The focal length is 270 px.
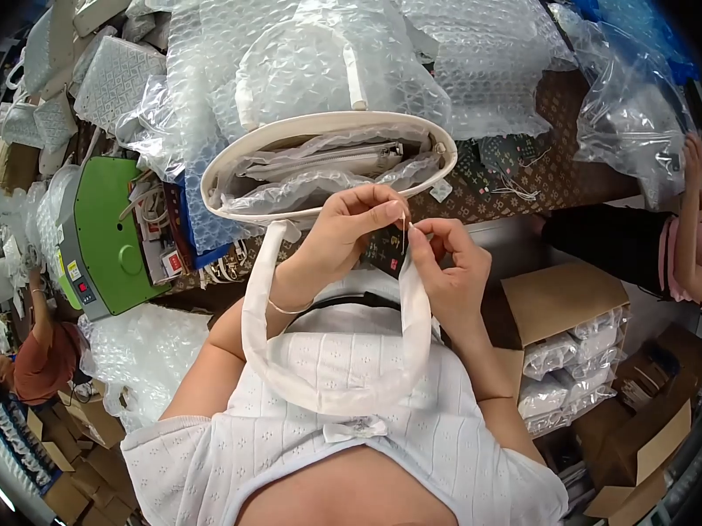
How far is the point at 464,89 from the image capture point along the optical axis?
429 millimetres

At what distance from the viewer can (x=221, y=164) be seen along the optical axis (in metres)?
0.320

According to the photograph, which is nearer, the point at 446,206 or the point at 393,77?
the point at 393,77

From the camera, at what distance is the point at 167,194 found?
524 mm

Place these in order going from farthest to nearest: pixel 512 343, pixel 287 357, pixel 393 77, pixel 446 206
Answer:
pixel 512 343, pixel 446 206, pixel 393 77, pixel 287 357

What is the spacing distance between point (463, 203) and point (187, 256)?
66.0 cm

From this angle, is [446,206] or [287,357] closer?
[287,357]

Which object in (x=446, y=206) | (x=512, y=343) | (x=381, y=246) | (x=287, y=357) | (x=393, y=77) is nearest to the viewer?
(x=287, y=357)

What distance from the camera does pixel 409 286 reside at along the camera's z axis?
24.7 centimetres

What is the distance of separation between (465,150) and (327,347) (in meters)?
0.523

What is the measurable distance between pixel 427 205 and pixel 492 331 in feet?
1.925

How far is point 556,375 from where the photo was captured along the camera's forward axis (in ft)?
3.083

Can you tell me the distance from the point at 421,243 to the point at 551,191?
1.906 feet

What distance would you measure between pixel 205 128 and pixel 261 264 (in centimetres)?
36.2

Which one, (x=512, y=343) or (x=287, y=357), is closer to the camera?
(x=287, y=357)

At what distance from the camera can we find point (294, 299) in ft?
0.951

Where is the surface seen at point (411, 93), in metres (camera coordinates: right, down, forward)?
(0.102, -0.281, 0.374)

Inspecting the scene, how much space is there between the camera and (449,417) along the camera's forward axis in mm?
183

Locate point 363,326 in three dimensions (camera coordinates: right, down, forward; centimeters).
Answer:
(1.5, 7.9, 32.9)

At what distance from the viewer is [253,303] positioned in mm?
240

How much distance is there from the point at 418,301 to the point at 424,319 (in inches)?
1.01

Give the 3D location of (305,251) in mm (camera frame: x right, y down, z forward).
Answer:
(-43, -11, 254)

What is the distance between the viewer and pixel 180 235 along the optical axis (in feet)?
1.827
